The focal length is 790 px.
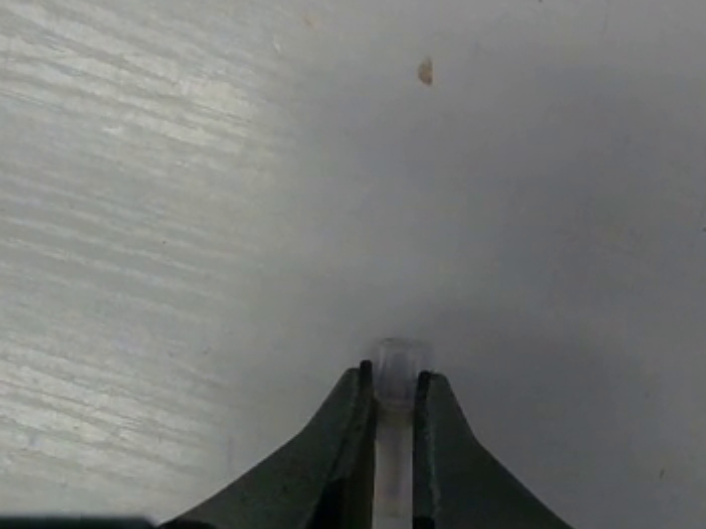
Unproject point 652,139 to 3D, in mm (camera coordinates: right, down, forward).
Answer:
(57, -24, 145)

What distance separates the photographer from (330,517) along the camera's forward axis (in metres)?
0.080

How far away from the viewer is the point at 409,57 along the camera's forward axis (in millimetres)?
143

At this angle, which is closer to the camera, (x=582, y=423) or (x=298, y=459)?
(x=298, y=459)

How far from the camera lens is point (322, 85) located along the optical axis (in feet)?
0.471

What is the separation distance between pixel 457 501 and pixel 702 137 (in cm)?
9.6

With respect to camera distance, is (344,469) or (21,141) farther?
(21,141)

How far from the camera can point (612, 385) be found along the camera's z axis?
0.499 ft

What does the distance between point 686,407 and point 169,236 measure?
0.349 feet

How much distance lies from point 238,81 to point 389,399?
65 mm

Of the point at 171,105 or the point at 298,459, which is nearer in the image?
the point at 298,459

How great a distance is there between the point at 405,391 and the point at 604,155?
2.31 inches

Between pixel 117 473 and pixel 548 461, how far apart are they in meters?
0.084

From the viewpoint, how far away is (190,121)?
144mm

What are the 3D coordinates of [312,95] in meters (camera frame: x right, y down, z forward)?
(-0.007, -0.030, 0.144)

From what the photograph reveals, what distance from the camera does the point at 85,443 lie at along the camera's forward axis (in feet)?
0.502

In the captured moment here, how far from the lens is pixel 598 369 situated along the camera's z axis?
152 millimetres

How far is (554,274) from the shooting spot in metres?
0.149

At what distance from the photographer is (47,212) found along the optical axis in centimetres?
14.7

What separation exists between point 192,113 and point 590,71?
73mm

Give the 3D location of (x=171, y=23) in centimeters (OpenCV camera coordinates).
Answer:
(-3.1, -4.2, 14.2)
